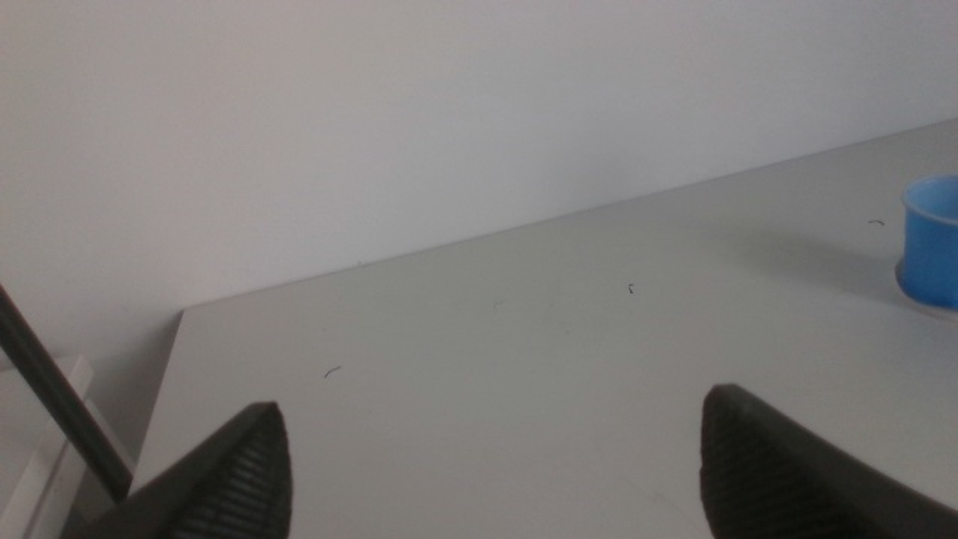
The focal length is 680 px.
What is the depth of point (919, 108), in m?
0.705
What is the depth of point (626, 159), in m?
0.674
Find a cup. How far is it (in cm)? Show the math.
Location: (934, 238)
Endpoints: (927, 178), (927, 304)
Apparent size = 304 - 178 = 126 px
True size: about 9.1 cm
Distance from the camera = focal length * true size / apparent size = 680 * 9.1 / 126 = 49.1 cm
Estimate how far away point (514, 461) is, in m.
0.446
